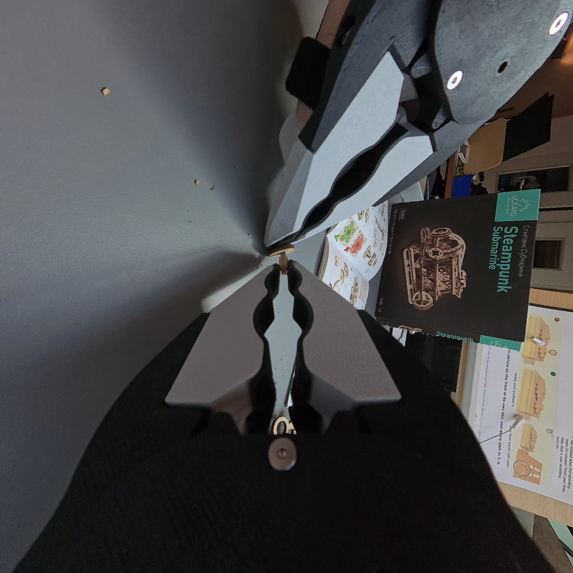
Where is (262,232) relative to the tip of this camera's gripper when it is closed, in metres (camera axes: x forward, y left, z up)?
(0.002, 0.014, 0.021)

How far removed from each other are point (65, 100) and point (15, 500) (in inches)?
5.02

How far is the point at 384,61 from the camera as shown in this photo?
0.09 m

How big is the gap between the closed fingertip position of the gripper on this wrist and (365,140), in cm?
7.8

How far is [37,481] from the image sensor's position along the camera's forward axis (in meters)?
0.08

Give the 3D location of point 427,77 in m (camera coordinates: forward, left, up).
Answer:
(0.102, -0.060, 0.089)

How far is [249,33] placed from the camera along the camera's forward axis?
130 mm

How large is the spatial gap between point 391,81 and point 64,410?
0.17 metres

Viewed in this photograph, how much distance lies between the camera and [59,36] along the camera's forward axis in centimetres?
7.3

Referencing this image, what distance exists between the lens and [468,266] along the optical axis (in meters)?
0.32

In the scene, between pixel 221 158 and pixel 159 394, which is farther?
pixel 221 158

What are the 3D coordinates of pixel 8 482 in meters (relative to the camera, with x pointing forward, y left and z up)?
(0.075, 0.086, -0.061)

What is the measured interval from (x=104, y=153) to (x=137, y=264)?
4.0 cm

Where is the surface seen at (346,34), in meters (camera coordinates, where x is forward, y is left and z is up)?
(0.084, -0.021, 0.088)

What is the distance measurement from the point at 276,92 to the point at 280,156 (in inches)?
1.44

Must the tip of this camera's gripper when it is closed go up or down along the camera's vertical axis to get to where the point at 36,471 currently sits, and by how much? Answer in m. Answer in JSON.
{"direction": "down", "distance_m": 0.074}

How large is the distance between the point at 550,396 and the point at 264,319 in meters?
0.53

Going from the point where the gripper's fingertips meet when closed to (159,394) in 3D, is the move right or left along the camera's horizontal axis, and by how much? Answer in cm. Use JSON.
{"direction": "left", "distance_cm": 3.3}

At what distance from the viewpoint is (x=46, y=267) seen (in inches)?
3.01

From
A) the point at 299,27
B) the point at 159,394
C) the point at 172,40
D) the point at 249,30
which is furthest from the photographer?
the point at 299,27

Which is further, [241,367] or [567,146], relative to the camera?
[567,146]

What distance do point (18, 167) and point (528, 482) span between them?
63.0cm

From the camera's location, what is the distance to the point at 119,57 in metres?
0.09

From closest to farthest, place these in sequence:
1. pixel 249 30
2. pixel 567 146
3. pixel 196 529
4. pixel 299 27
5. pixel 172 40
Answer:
pixel 196 529
pixel 172 40
pixel 249 30
pixel 299 27
pixel 567 146

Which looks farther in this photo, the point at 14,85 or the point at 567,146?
the point at 567,146

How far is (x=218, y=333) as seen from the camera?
86 mm

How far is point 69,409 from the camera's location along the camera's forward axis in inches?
3.33
